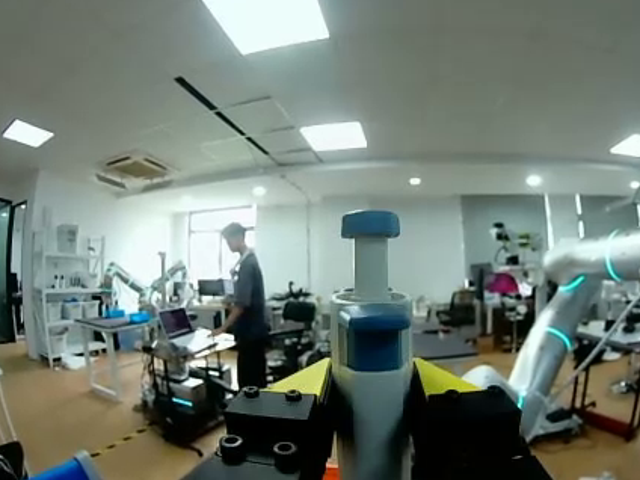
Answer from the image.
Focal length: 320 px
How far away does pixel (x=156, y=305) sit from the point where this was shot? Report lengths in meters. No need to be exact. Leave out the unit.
2.6
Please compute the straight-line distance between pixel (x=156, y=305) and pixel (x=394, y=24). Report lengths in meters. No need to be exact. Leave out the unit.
2.9
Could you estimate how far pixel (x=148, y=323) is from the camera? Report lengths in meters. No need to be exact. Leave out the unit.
2.7
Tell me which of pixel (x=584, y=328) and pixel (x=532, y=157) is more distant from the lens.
pixel (x=532, y=157)
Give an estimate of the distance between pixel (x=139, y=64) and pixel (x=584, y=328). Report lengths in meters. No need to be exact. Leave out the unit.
3.9
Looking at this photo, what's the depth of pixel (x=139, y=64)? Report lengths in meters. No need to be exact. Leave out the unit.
1.8
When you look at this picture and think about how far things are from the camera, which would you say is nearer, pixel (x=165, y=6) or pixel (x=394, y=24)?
pixel (x=165, y=6)
